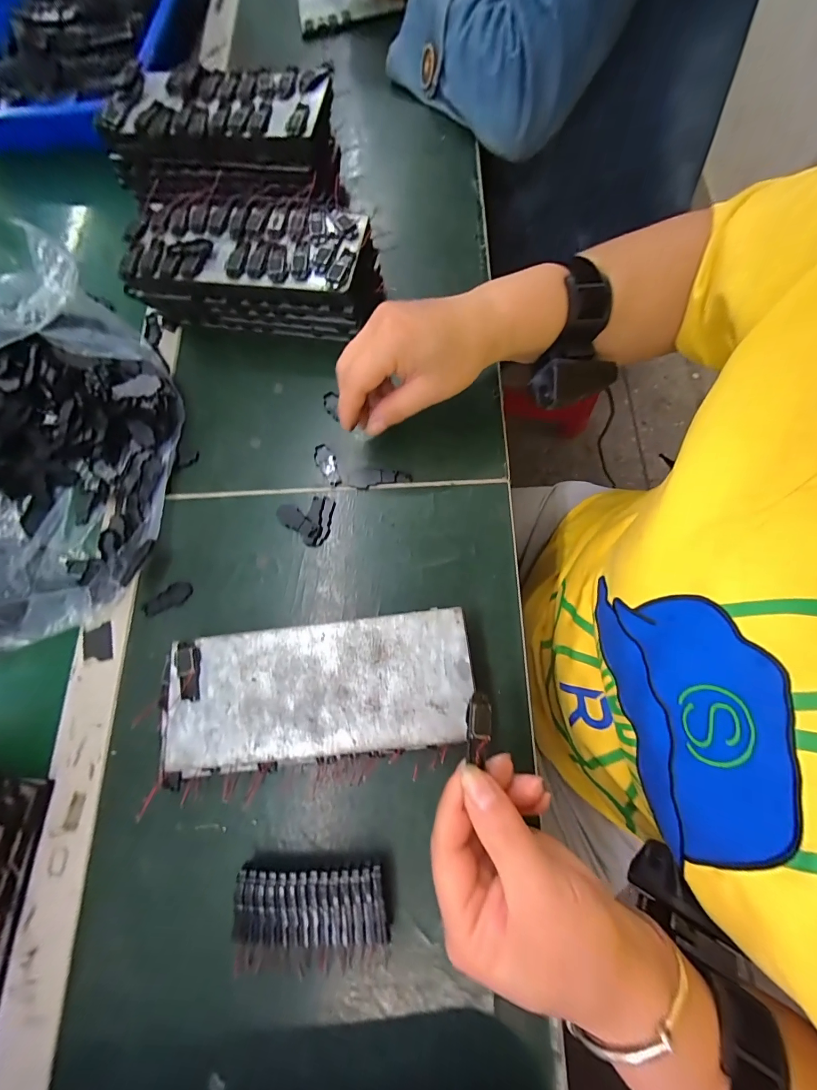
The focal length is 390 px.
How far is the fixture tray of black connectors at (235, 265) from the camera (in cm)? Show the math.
Edge pixels: (120, 264), (385, 289)
Real size ≈ 23.3 cm
Size in the image = √((385 - 120)² + (289 - 264)²) = 266 px
Depth = focal length × real size / size in the image = 390 × 23.3 / 266 = 34.2 cm
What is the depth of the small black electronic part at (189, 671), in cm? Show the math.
Edge pixels: (188, 642), (186, 700)
Real size ≈ 3.8 cm
Size in the image = √((188 - 186)² + (700 - 642)²) = 58 px
Depth = focal length × real size / size in the image = 390 × 3.8 / 58 = 25.6 cm
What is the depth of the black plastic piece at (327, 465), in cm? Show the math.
Edge pixels: (321, 444), (333, 486)
Real size ≈ 3.6 cm
Size in the image = √((333 - 321)² + (486 - 444)²) = 44 px
Depth = focal length × real size / size in the image = 390 × 3.6 / 44 = 31.9 cm
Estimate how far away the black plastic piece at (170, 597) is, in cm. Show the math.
Edge pixels: (142, 611), (193, 586)
Real size ≈ 4.3 cm
Size in the image = √((193 - 142)² + (611 - 586)²) = 57 px
Depth = focal length × real size / size in the image = 390 × 4.3 / 57 = 29.4 cm
